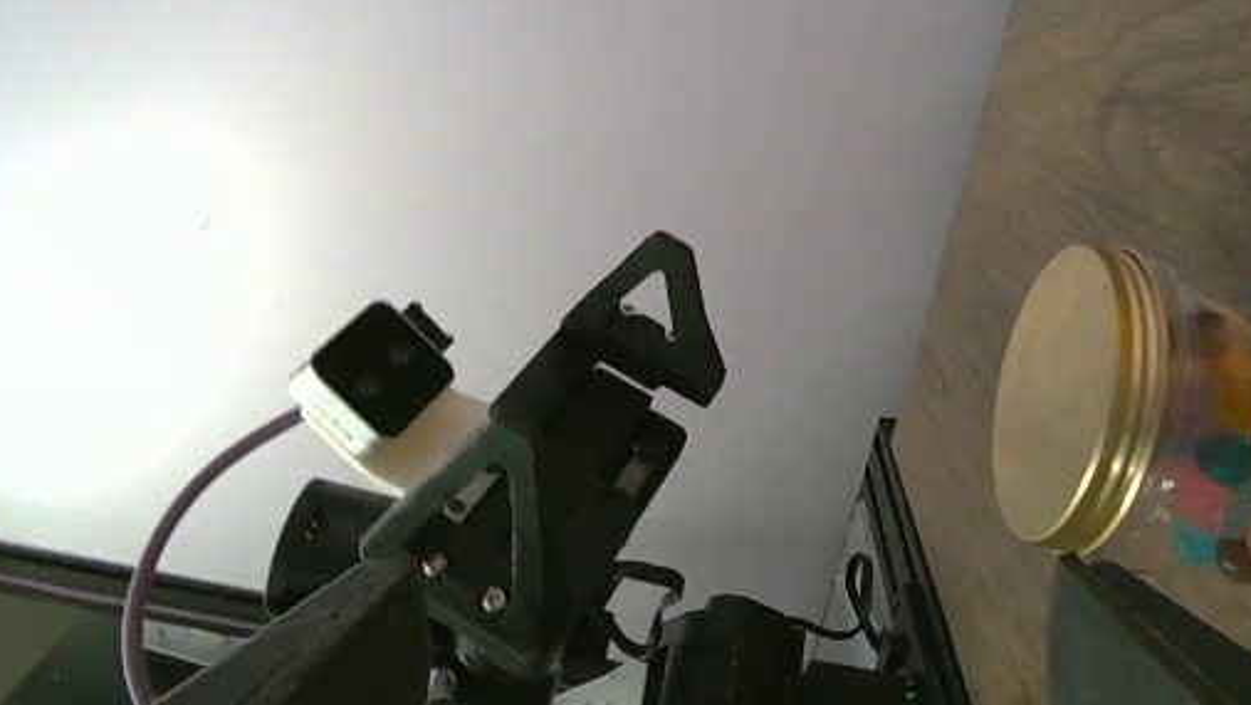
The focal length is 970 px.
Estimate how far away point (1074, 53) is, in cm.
49.8
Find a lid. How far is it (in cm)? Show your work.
Pixel: (1084, 379)
Endpoints: (1056, 547), (1105, 251)
Size in the image = √((1105 − 1056)² + (547 − 251)²) = 300 px
Real size ≈ 7.5 cm
Depth = focal length × real size ÷ size in the image = 970 × 7.5 ÷ 300 = 24.2 cm
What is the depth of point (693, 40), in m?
0.702
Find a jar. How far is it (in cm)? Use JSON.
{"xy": [1178, 429], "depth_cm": 22.7}
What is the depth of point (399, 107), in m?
0.720
